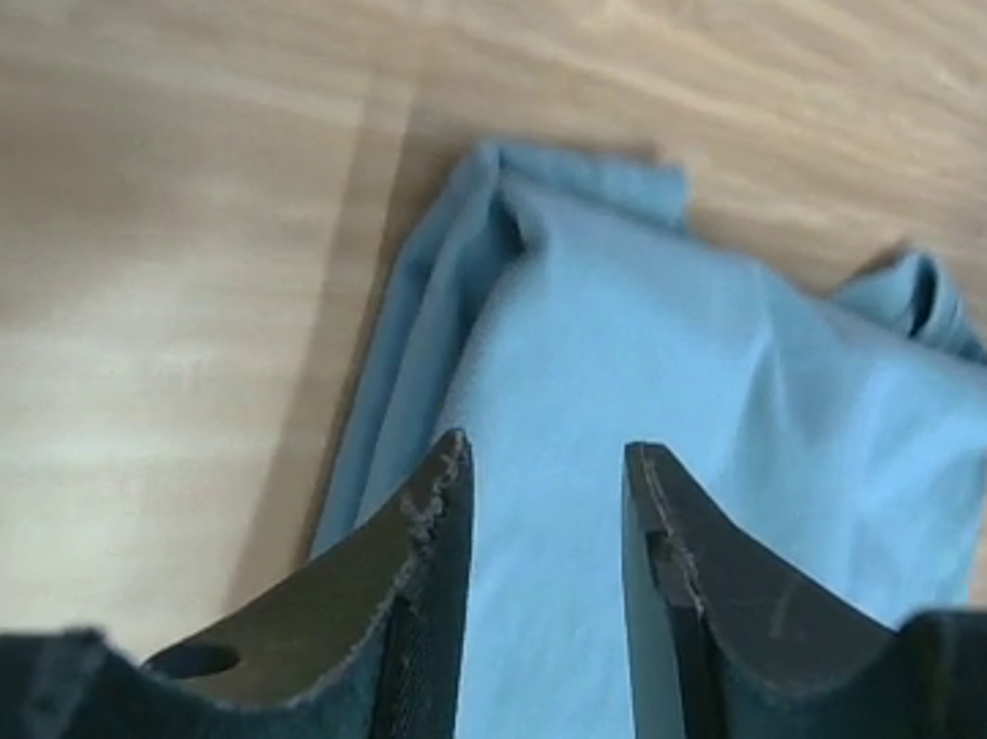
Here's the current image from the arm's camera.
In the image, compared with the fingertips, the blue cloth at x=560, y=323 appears higher.
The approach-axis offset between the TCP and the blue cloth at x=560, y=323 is 1.9 in.
